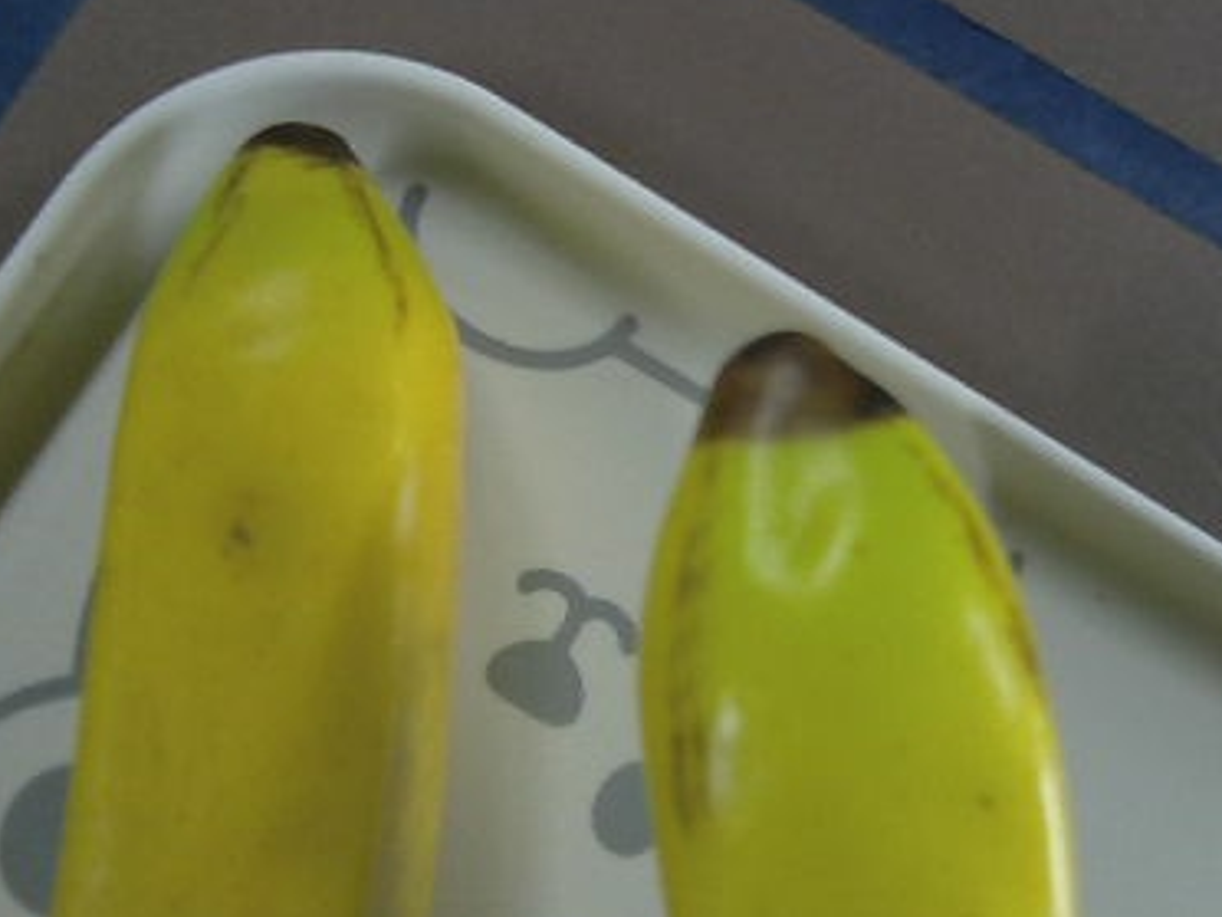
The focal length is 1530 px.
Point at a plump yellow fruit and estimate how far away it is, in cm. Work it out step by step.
Pixel: (264, 714)
Endpoints: (92, 610), (449, 666)
Apparent span = sqrt((449 - 92)^2 + (666 - 610)^2) = 361 px
True span ≈ 3.3 cm
Depth = focal length * true span / apparent span = 1530 * 3.3 / 361 = 14.0 cm
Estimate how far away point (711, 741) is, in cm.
12.1
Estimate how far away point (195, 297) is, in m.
0.14
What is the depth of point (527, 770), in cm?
17.4
